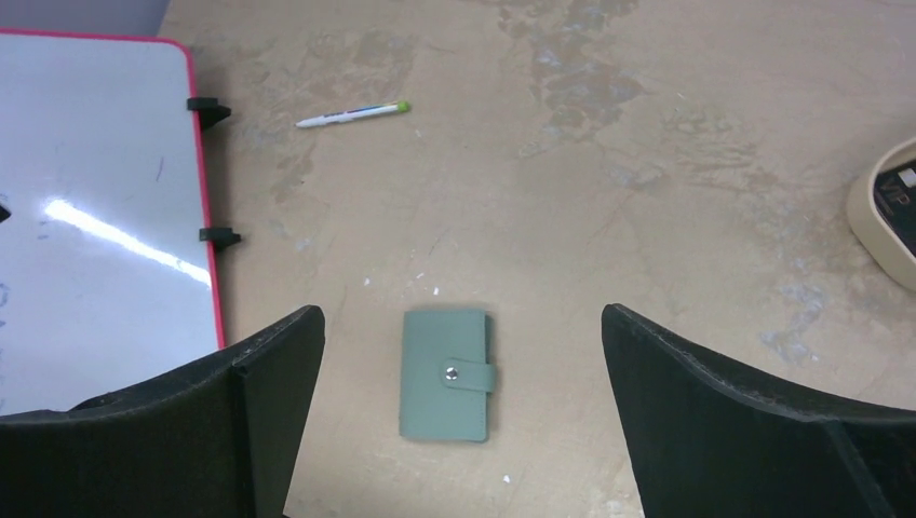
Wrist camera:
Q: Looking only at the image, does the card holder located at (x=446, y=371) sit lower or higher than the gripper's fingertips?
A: The card holder located at (x=446, y=371) is lower in the image.
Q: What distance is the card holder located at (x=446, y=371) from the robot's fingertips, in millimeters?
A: Looks like 242 millimeters.
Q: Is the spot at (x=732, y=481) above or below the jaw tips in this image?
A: In the image, the spot at (x=732, y=481) is below the jaw tips.
